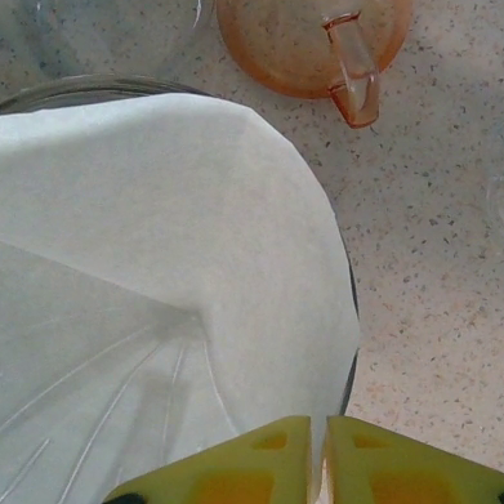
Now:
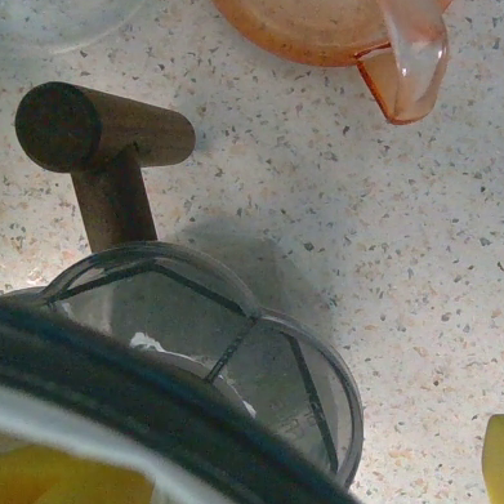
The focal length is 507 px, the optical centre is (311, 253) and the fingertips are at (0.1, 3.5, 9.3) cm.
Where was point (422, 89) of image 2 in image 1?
[362, 101]
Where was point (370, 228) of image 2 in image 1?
[347, 214]
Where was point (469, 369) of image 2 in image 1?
[426, 320]
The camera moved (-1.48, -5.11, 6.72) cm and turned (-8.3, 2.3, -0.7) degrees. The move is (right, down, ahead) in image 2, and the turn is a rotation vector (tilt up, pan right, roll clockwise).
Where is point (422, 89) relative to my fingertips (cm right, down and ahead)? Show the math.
In image 1: (362, 101)
Lens distortion: small
With the camera's turn undone = (362, 101) rotated by (8.3, -2.3, 0.7) degrees = (346, 18)
Disparity in x = 346 - 422 = -76 px
Pixels from centre = 346 - 311 = 35 px
Depth = (focal length × move right - pixels from centre × move ahead) / disparity = (507 × (-1.48) - 35 × 6.72) / (-76) = (-750.36 - 235.2) / (-76) = -985.56 / (-76) = 13.0 cm
Right of the camera = (x - centre x) × depth / focal length = (422 - 311) × 13.0 / 507 = 2.8 cm
Down from the camera = (y - centre y) × depth / focal length = (89 - 253) × 13.0 / 507 = -4.2 cm
From the fingertips = (right, down, depth) - fingertips = (2.8, -4.2, 13.0) - (0.1, 3.5, 9.3) = (2.7, -7.7, 3.7) cm
Between the fingers? no
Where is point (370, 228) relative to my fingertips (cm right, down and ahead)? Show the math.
In image 1: (347, 214)
Lens distortion: small
With the camera's turn undone = (347, 214) rotated by (8.3, -2.3, 0.7) degrees = (328, 139)
Disparity in y = 139 - 228 = -89 px
Pixels from centre = 139 - 253 = -114 px
Depth = (focal length × move down - pixels from centre × move ahead) / disparity = (507 × (-5.11) - (-114) × 6.72) / (-89) = (-2590.77 - (-766.08)) / (-89) = -1824.69 / (-89) = 20.5 cm
Right of the camera = (x - centre x) × depth / focal length = (370 - 311) × 20.5 / 507 = 2.4 cm
Down from the camera = (y - centre y) × depth / focal length = (228 - 253) × 20.5 / 507 = -1.0 cm
From the fingertips = (right, down, depth) - fingertips = (2.4, -1.0, 20.5) - (0.1, 3.5, 9.3) = (2.3, -4.5, 11.2) cm
Between the fingers? no
